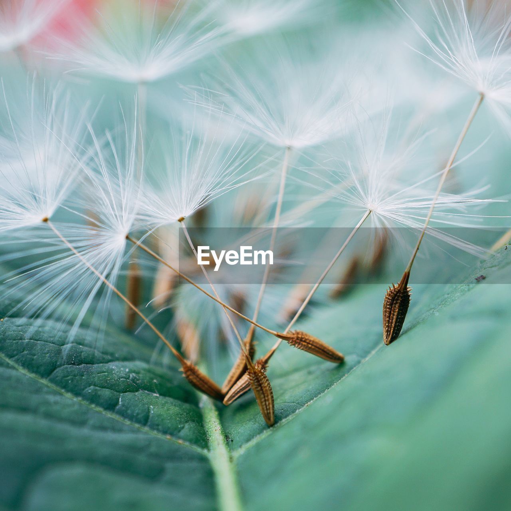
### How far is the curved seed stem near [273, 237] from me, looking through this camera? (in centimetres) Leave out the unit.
3.7

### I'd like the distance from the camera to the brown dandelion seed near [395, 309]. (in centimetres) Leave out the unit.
3.3

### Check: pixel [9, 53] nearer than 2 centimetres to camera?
No.

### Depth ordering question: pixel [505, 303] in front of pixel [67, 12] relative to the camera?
Yes.

